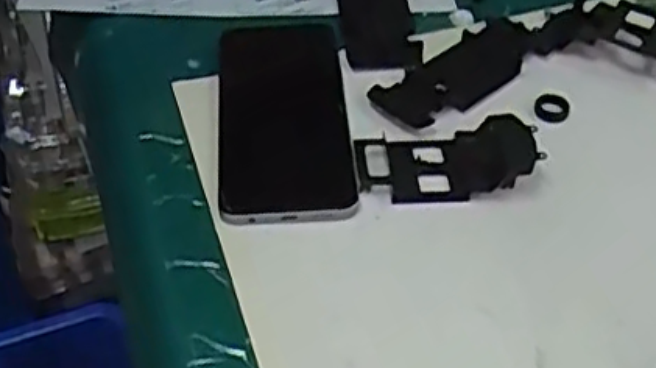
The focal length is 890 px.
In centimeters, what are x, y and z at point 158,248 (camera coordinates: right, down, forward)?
(-8.8, 3.4, 46.0)

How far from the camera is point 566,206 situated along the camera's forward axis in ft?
1.594

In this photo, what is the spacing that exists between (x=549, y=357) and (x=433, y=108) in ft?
0.557

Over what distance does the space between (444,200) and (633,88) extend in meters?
0.158

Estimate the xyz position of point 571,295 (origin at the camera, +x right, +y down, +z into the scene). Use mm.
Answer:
(117, 54, 441)

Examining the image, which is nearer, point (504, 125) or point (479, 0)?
point (504, 125)

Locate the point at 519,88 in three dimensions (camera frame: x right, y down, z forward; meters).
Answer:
(0.115, -0.058, 0.542)

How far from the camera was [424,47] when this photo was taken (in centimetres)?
56.4

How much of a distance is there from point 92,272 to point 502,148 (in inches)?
23.31

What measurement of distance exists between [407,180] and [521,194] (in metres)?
0.061

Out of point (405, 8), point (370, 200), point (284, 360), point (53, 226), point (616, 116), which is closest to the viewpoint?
point (284, 360)

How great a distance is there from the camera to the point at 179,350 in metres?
0.412

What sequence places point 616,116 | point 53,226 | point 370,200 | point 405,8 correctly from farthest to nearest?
point 53,226
point 405,8
point 616,116
point 370,200

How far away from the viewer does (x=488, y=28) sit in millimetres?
580

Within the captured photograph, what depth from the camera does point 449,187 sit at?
19.23 inches

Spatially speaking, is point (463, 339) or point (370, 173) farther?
point (370, 173)

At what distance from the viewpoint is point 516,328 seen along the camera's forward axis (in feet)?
1.402

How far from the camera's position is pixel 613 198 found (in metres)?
0.494

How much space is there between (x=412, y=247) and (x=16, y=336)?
2.044 feet

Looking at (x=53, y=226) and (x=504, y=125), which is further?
(x=53, y=226)

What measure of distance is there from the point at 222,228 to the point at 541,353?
6.63 inches

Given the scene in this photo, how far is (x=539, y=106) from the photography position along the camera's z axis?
20.92 inches

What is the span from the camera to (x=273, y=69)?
1.856 feet
